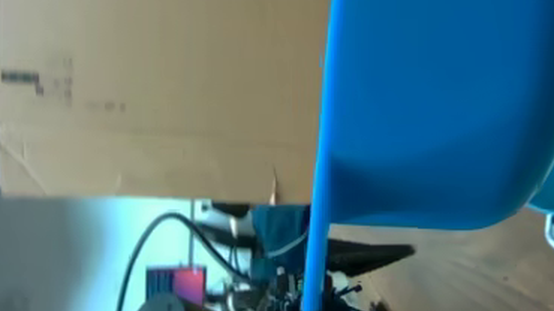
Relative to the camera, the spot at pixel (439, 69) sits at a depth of 3.2 inches.
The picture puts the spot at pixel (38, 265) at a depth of 101.3 inches.
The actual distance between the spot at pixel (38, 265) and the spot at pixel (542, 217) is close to 104.2 inches.
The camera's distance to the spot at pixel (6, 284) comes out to 101.0 inches.
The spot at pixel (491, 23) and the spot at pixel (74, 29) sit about 37.0 inches from each other.
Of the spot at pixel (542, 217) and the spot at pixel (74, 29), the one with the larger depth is the spot at pixel (74, 29).
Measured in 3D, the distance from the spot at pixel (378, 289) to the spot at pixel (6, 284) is 94.0 inches.
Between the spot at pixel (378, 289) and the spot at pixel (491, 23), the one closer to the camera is the spot at pixel (491, 23).
